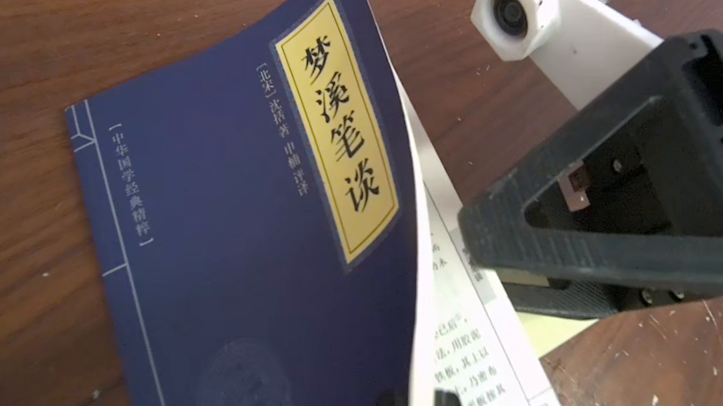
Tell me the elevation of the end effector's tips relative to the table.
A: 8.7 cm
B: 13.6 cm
A
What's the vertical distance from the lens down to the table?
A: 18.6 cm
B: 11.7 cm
A
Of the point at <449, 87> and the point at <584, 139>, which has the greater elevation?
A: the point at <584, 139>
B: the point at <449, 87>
A
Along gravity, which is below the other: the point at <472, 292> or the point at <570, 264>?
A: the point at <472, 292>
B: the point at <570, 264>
A
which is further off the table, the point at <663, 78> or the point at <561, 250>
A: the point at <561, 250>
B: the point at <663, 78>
B
